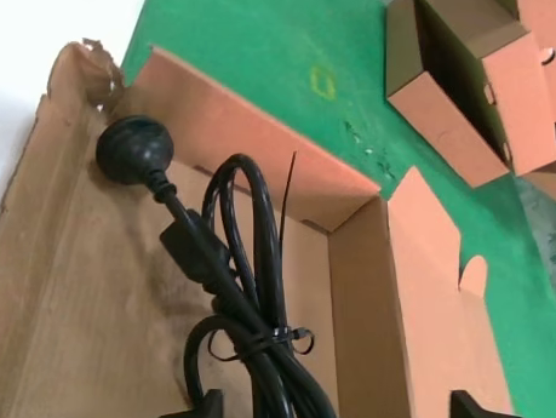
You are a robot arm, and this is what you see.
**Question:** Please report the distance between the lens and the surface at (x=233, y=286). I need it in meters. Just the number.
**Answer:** 0.208

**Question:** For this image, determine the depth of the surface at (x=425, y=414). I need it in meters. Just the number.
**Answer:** 0.260

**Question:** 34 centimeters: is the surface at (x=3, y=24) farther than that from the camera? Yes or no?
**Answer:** No.

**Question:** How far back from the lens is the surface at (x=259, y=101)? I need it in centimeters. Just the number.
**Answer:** 37.7

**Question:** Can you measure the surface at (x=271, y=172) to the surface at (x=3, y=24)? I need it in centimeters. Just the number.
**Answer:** 16.7

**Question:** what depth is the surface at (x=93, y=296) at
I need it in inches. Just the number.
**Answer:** 8.5

